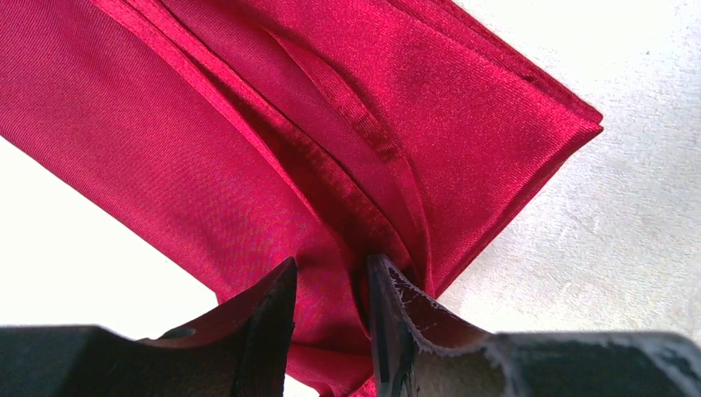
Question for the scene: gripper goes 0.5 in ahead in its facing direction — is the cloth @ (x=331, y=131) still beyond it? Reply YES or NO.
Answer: YES
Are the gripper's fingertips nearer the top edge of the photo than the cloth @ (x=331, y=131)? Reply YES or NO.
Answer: NO
